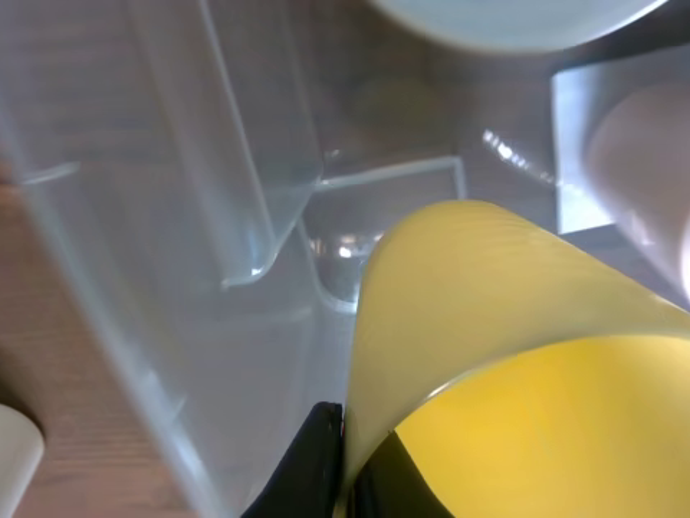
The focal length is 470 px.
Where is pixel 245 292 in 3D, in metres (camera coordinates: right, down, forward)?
(-0.051, 0.017, 0.239)

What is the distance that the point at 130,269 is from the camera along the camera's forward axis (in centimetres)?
23.3

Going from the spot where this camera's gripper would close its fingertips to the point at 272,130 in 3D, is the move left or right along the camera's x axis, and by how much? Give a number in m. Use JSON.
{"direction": "left", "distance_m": 0.029}

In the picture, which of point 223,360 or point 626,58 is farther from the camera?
point 223,360

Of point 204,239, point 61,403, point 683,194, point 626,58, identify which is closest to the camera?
point 683,194

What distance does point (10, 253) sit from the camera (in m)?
0.231

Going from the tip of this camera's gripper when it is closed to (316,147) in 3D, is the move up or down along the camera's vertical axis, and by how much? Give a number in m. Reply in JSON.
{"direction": "up", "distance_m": 0.082}

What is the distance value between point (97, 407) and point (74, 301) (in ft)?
0.250

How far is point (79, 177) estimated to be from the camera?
0.212 m

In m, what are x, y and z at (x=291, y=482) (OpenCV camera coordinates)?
(-0.007, 0.030, 0.063)

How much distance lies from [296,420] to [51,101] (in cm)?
20.8

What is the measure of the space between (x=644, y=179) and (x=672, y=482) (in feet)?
0.308

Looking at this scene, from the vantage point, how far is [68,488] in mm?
311

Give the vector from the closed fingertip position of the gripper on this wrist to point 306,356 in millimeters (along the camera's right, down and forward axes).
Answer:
(-18, 19, 161)

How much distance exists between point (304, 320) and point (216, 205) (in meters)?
0.075

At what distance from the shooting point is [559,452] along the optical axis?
0.124 metres

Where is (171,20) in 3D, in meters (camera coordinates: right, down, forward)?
(-0.069, -0.094, 0.183)

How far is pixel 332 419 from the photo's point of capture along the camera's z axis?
8.4 cm

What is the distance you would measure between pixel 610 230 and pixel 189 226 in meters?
0.198

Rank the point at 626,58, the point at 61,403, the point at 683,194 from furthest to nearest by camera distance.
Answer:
the point at 61,403, the point at 626,58, the point at 683,194

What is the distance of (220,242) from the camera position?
22.6 cm

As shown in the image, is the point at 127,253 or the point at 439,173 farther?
the point at 127,253

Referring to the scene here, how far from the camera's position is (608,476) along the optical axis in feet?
0.375

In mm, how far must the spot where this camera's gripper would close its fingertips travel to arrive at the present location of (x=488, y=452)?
59

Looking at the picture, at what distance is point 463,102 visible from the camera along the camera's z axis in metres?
0.194

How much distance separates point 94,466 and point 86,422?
4.1 centimetres

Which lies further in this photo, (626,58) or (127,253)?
(127,253)
